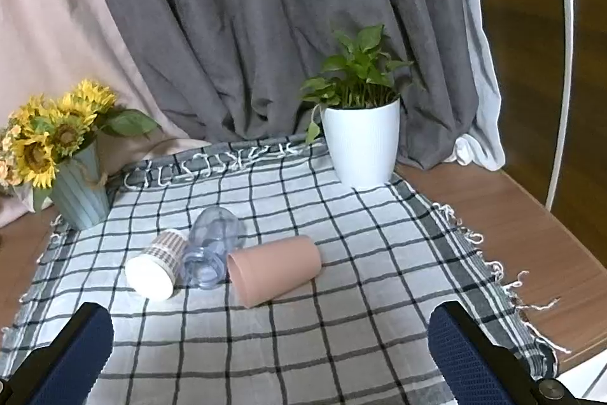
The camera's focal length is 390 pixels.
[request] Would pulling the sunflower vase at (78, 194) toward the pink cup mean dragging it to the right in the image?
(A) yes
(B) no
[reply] A
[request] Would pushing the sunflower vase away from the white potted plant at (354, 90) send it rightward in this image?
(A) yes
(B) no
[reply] B
